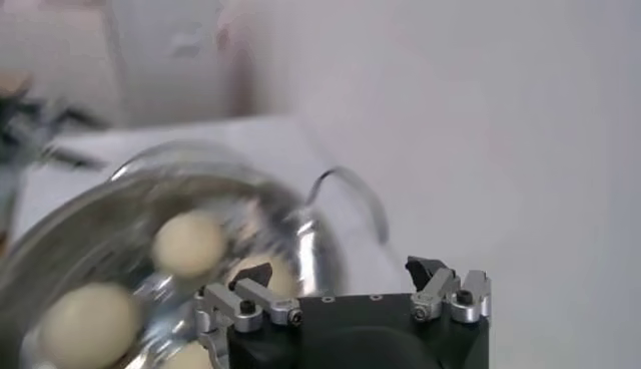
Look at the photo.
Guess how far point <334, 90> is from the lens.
About 670 mm.
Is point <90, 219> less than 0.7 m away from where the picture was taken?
yep
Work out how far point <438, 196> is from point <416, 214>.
Roughly 55 mm in a straight line.
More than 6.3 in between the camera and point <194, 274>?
yep
